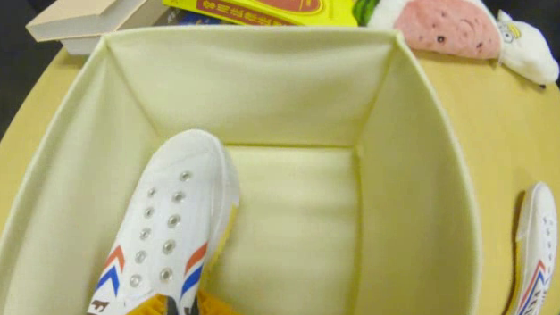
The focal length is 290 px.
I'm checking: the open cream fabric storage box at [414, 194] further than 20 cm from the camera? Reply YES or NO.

NO

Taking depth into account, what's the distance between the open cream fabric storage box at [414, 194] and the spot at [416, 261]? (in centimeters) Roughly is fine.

4 cm

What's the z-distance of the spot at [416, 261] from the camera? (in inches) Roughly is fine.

5 in

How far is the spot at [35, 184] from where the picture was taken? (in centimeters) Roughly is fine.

10 cm

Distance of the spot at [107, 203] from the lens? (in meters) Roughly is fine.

0.16 m

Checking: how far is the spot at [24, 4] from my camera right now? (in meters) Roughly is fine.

0.43 m

